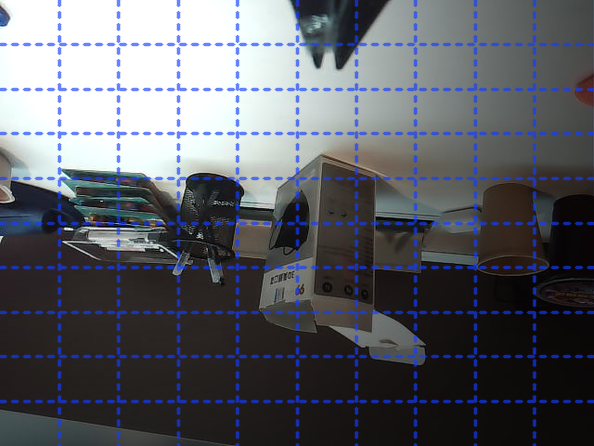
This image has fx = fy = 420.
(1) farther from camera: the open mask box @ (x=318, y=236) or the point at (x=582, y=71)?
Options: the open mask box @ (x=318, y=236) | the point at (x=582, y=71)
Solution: the open mask box @ (x=318, y=236)
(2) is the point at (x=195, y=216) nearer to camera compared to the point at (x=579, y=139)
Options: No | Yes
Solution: No
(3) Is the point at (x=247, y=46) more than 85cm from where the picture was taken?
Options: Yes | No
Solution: No
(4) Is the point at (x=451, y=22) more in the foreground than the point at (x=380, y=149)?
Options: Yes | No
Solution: Yes
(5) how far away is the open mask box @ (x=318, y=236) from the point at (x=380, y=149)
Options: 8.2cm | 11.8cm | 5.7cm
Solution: 11.8cm
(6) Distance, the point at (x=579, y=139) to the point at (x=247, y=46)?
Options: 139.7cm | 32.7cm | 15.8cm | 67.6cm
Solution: 32.7cm
